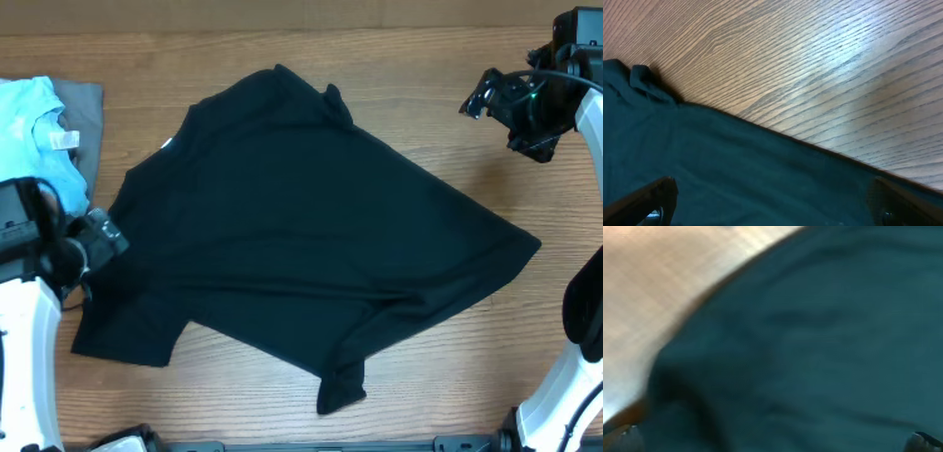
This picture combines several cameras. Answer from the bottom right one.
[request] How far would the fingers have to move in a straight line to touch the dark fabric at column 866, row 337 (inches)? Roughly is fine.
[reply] It measures 6 inches.
